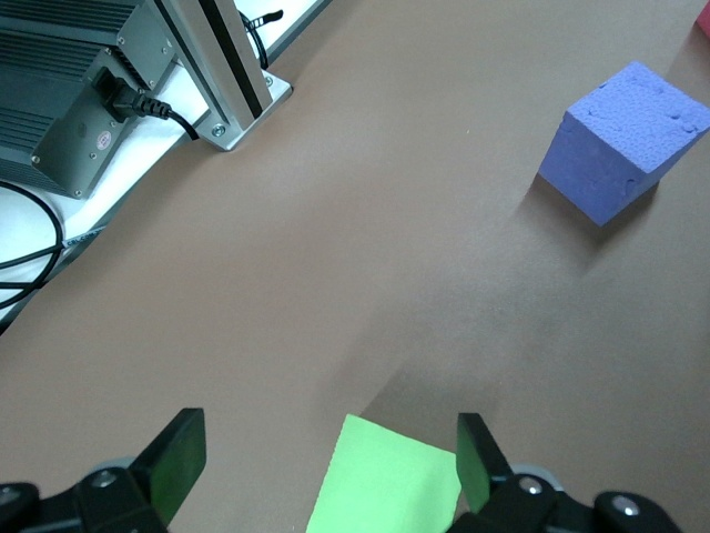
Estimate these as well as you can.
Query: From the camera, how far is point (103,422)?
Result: approximately 28.3 cm
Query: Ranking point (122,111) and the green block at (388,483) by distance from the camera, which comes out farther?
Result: point (122,111)
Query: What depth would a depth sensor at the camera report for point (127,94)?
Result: approximately 36.6 cm
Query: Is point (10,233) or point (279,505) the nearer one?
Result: point (279,505)
